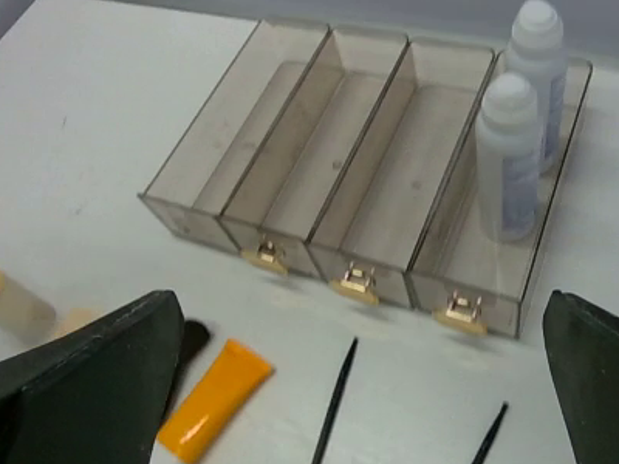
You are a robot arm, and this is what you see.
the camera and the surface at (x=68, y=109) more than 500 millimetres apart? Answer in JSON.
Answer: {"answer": true}
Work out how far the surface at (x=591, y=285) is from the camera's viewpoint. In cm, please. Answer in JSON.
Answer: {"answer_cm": 43.6}
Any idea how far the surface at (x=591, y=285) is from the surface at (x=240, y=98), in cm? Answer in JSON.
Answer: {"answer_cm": 36.3}
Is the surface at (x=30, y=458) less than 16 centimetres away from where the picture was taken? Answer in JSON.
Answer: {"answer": true}
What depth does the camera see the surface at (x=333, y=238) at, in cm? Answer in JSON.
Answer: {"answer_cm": 51.3}
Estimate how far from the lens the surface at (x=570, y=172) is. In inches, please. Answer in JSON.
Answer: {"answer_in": 19.3}
